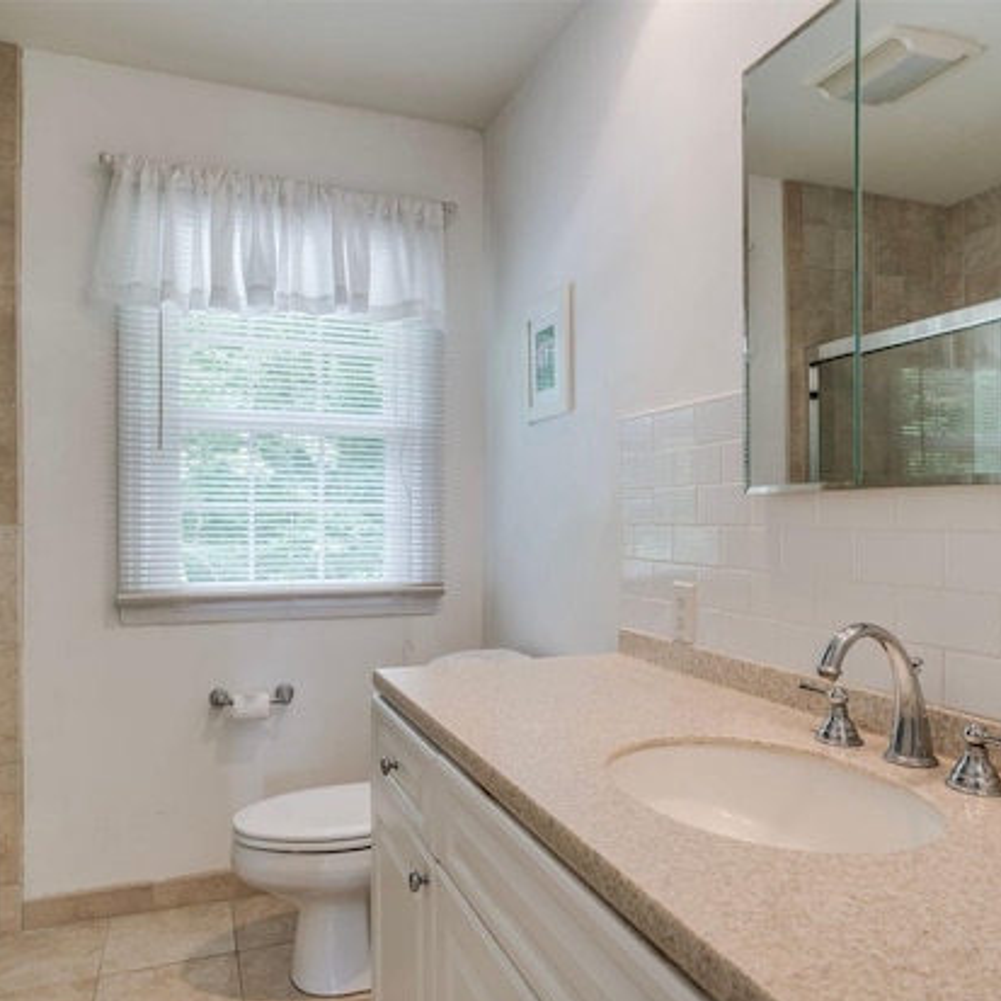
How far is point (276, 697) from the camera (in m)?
2.470
